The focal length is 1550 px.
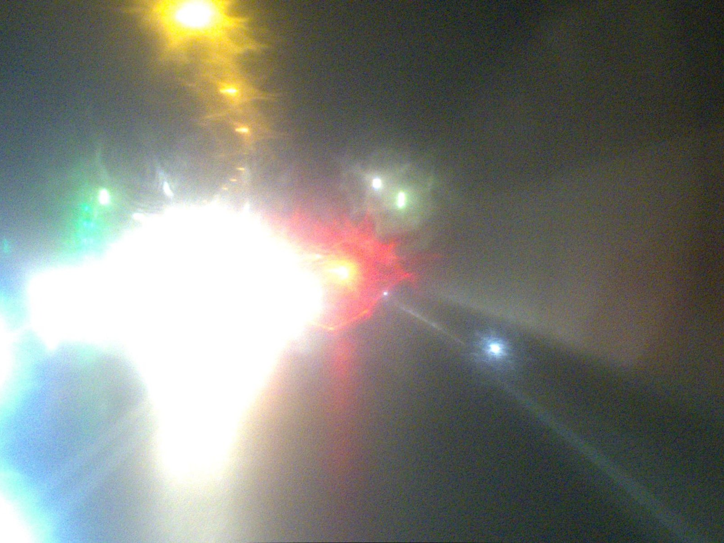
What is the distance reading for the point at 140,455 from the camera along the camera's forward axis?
12.1m

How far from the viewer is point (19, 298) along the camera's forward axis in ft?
42.0

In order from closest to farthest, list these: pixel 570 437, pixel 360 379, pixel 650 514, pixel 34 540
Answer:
pixel 34 540 < pixel 650 514 < pixel 570 437 < pixel 360 379

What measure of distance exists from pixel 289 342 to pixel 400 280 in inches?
92.9

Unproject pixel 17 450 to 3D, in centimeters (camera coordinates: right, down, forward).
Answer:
(-278, 143, 1256)

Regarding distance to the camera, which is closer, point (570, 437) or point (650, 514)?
point (650, 514)

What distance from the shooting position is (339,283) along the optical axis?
94.9 ft

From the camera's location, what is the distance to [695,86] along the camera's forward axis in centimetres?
1500

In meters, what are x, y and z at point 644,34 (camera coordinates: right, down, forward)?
(3.05, -2.54, 16.71)

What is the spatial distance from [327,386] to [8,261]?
16.5 m

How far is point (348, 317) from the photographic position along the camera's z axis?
29.0m

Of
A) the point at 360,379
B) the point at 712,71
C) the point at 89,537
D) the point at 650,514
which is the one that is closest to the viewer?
the point at 89,537

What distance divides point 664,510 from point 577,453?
104 inches

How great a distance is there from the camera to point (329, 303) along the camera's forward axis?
28.9 m

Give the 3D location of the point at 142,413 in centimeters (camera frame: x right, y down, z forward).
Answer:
(-199, 128, 1406)

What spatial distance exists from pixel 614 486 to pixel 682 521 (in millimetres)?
1388

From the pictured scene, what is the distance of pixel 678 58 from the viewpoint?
15738 millimetres

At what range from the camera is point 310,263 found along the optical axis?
28914 mm

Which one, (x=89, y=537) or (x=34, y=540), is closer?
(x=34, y=540)

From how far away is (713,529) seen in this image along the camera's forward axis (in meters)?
8.26

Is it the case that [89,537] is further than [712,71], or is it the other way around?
[712,71]

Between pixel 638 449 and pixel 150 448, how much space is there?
376 centimetres

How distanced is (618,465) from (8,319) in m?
5.11
